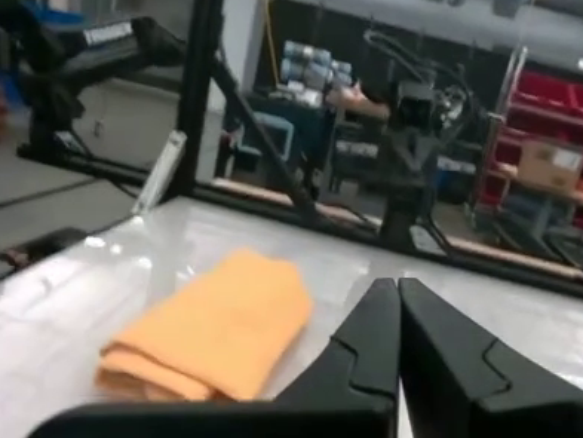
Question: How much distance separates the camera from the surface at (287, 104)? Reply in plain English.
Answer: It's about 266.7 centimeters away.

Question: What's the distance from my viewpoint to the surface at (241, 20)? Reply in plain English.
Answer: 461.9 centimeters, roughly.

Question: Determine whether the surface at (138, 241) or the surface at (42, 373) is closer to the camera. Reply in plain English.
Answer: the surface at (42, 373)

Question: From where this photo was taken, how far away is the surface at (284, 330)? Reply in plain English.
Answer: Approximately 42.3 centimeters.

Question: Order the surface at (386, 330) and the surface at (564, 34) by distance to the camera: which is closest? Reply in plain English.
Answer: Closer: the surface at (386, 330)

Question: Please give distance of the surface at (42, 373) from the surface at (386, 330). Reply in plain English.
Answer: That's roughly 35.1 centimeters.

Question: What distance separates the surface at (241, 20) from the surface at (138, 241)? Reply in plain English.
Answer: Looks like 445.5 centimeters.

